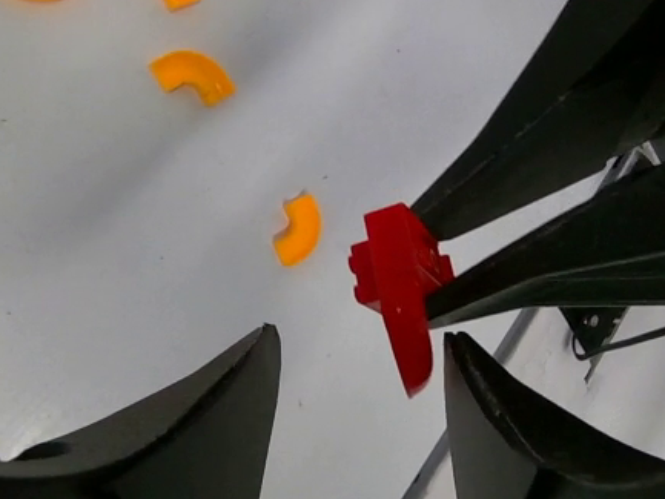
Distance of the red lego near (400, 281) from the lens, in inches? 5.1
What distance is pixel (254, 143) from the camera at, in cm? 34.3
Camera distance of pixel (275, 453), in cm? 34.7
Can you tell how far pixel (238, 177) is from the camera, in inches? 13.3
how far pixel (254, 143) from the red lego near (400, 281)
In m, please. 0.231
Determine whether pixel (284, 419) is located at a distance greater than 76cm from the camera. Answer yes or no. No.
